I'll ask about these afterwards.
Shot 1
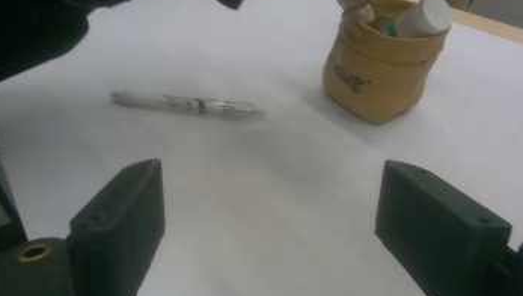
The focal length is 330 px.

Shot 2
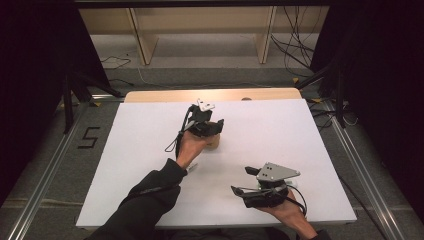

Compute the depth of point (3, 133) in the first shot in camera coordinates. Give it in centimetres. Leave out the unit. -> 26.8
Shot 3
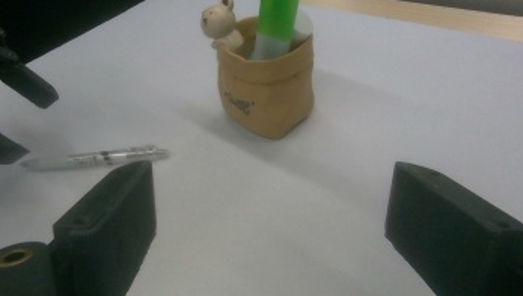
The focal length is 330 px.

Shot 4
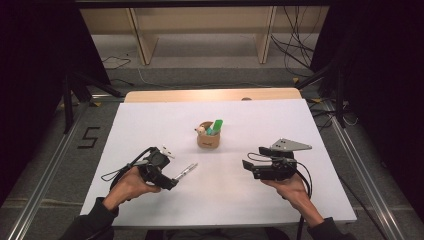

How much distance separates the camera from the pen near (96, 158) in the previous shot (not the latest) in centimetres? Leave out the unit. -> 28.3
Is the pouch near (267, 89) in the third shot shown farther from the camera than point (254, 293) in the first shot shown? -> yes
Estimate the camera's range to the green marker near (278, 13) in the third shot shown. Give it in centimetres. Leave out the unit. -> 21.1
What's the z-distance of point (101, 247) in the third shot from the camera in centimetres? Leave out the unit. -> 6.3
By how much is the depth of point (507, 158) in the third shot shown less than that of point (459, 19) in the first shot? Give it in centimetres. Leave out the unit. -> 23.9
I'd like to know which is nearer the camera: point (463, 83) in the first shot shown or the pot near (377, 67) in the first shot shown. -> pot near (377, 67) in the first shot shown
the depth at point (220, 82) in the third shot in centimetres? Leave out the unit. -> 28.2
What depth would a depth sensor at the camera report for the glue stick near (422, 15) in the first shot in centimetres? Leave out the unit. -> 22.7
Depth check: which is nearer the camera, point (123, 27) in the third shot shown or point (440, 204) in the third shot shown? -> point (440, 204) in the third shot shown
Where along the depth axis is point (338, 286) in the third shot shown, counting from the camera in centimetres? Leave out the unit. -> 19.2
